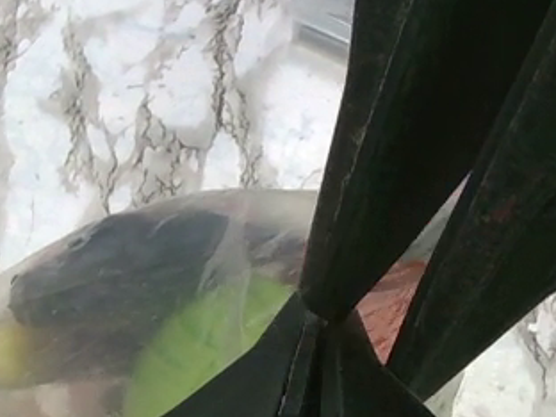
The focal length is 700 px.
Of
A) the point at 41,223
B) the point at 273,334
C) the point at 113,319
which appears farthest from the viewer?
the point at 41,223

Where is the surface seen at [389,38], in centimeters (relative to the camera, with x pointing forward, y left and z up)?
(9.3, -1.5, 2.3)

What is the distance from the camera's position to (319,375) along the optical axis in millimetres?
102

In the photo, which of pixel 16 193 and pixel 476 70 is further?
pixel 16 193

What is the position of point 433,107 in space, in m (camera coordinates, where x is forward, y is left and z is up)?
(0.101, -0.023, 0.015)

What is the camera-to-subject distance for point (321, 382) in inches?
3.89

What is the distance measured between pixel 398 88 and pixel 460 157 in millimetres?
29

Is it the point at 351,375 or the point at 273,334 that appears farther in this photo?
the point at 273,334

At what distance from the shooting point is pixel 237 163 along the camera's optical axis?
0.464 meters

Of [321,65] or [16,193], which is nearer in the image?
[16,193]

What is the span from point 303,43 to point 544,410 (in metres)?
0.300

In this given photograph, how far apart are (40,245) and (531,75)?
0.397m

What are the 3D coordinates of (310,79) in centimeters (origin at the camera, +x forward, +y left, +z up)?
(49.7, -2.4, 9.1)

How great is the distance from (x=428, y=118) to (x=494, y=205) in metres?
0.022

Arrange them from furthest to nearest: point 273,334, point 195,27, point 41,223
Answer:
point 195,27 > point 41,223 > point 273,334

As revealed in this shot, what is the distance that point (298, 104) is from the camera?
48.7 cm

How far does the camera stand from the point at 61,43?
0.497 metres

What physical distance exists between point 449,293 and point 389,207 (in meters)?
0.021

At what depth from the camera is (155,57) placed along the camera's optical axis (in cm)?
49.7

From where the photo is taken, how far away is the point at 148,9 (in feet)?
1.689

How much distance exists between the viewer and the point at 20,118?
1.545 feet

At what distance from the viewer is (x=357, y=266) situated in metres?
0.114

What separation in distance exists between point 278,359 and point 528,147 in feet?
0.161
